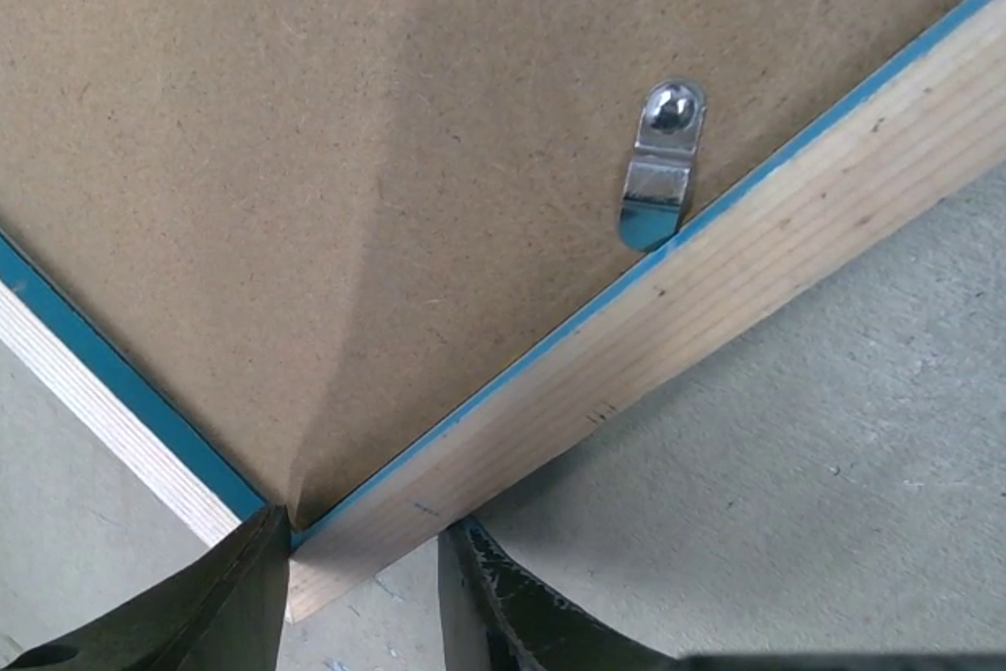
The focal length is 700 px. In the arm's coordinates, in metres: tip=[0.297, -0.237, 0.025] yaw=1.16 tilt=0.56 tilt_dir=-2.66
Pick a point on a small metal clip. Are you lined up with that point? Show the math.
Small metal clip: pixel (673, 113)
Where the gripper would land: (366, 516)
Error right in the picture: about 0.048 m
Error up in the picture: about 0.082 m
Picture right, in the arm's axes = (cos(yaw), sin(yaw)) = (cos(1.16), sin(1.16)) = (0.399, 0.917)
Picture up, in the arm's axes = (-sin(yaw), cos(yaw)) = (-0.917, 0.399)
Move = error right * picture right + error up * picture up = 0.048 * (0.399, 0.917) + 0.082 * (-0.917, 0.399) = (-0.056, 0.077) m
Target = tip + move = (0.297, -0.237) + (-0.056, 0.077) = (0.241, -0.160) m
Length of the move = sqrt((-0.056)^2 + 0.077^2) = 0.095 m
Lined up (within 0.02 m)? 0.095 >= 0.02, so no
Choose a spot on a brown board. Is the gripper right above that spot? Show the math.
Brown board: pixel (303, 183)
Where the gripper would land: (366, 516)
Error right in the picture: about -0.008 m
Error up in the picture: about 0.068 m
Picture right, in the arm's axes = (cos(yaw), sin(yaw)) = (cos(1.16), sin(1.16)) = (0.399, 0.917)
Picture up, in the arm's axes = (-sin(yaw), cos(yaw)) = (-0.917, 0.399)
Move = error right * picture right + error up * picture up = -0.008 * (0.399, 0.917) + 0.068 * (-0.917, 0.399) = (-0.066, 0.020) m
Target = tip + move = (0.297, -0.237) + (-0.066, 0.020) = (0.231, -0.217) m
Length of the move = sqrt((-0.066)^2 + 0.020^2) = 0.069 m
Lined up (within 0.02 m)? 0.069 >= 0.02, so no
